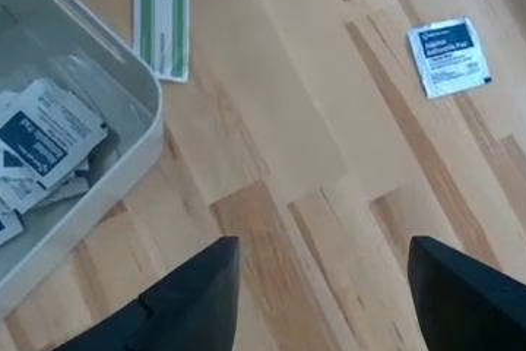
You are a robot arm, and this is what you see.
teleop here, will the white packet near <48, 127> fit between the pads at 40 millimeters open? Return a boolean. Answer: false
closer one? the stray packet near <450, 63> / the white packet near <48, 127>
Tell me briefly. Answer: The white packet.
